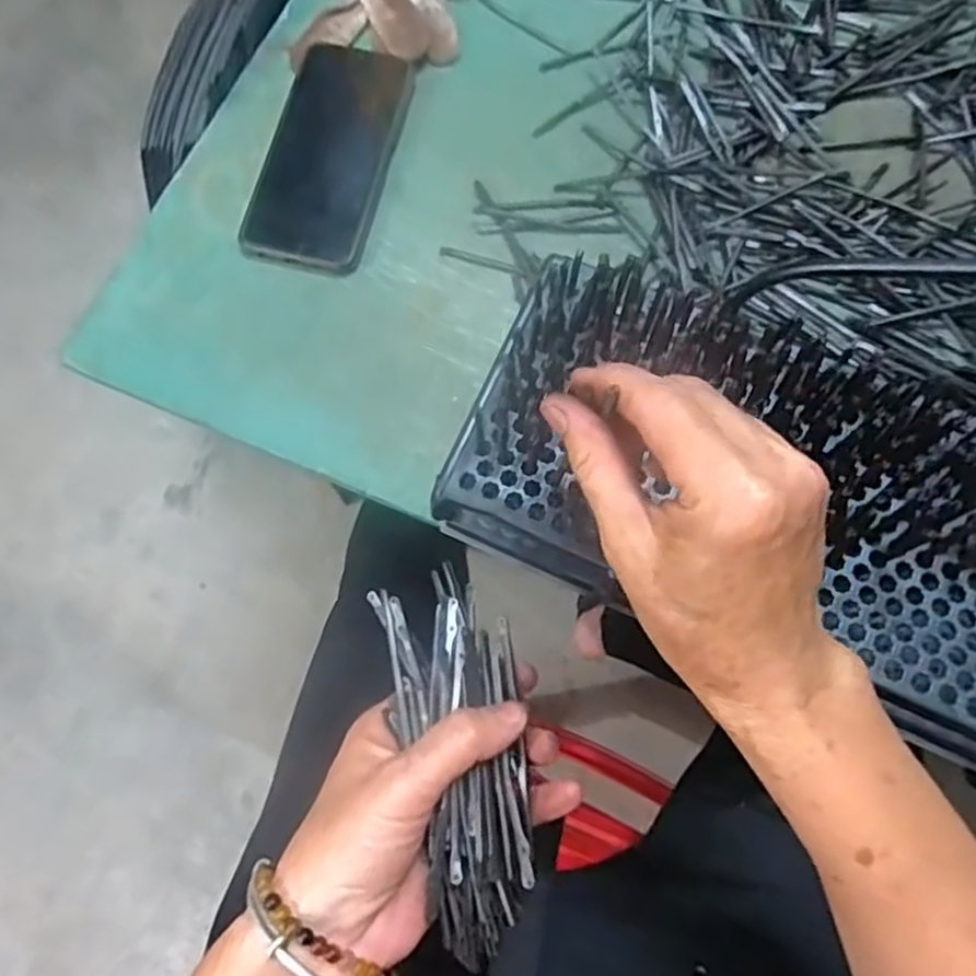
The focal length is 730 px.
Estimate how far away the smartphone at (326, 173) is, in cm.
47.3
